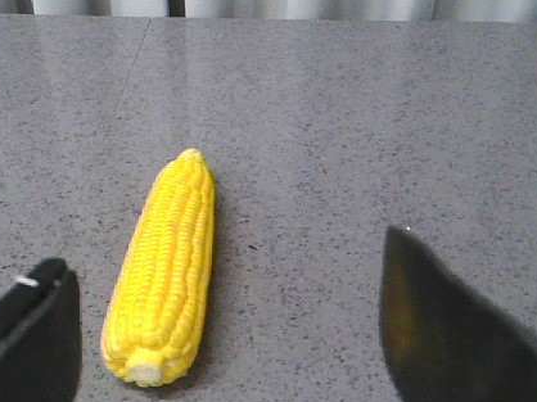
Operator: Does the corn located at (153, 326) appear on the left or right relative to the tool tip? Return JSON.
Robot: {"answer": "left"}
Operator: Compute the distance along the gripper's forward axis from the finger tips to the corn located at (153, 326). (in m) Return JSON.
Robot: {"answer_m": 0.153}
